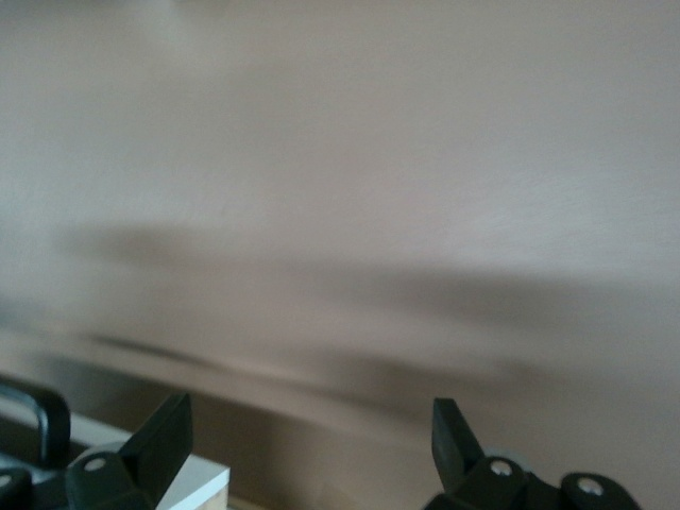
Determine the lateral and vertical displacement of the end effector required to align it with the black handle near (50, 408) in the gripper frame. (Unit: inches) left by 6.2 and down by 1.4
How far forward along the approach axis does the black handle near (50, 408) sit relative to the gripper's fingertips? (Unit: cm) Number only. 6.9
